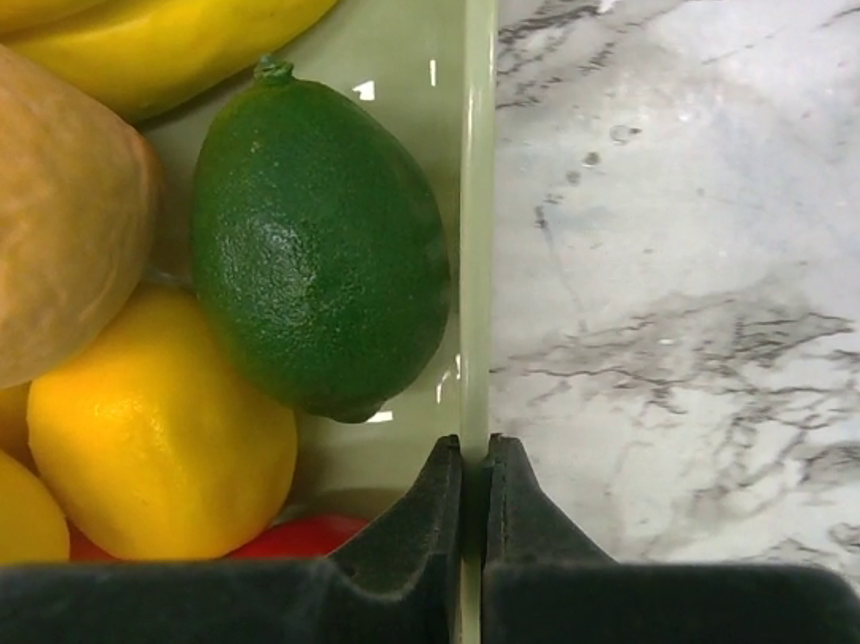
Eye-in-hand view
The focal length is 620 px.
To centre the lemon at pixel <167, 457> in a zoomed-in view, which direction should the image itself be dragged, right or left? Right.
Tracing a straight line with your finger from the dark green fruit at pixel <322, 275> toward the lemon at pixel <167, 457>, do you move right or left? Left.
